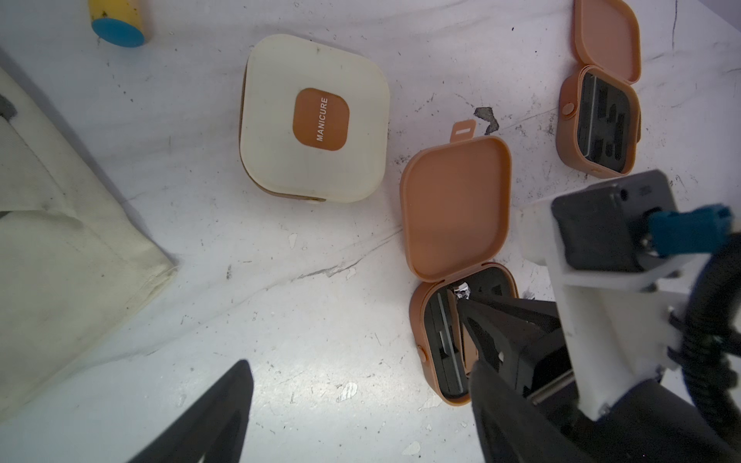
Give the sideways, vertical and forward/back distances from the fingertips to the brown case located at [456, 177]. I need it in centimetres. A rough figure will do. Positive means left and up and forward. (-8, 2, 15)
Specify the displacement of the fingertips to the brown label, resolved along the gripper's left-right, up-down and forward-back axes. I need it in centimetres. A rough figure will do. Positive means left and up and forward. (3, 7, 15)
